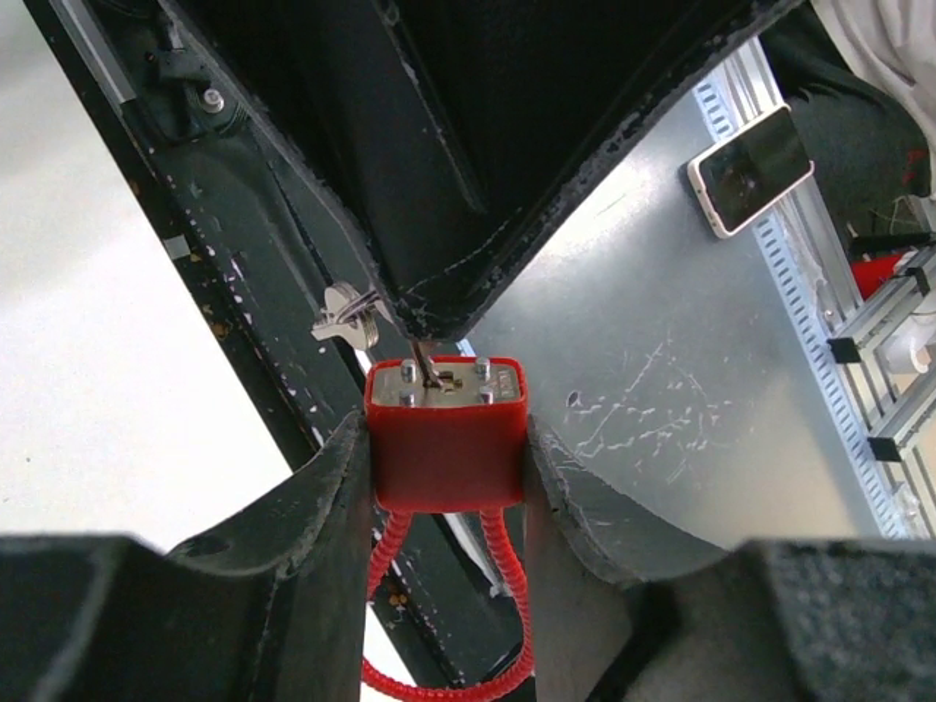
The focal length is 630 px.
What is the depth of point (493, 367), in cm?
13.6
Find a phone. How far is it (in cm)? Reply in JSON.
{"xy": [748, 171], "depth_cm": 60.1}
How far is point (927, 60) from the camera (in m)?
0.763
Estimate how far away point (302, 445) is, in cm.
40.8
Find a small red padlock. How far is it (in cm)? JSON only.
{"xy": [446, 430], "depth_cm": 12.7}
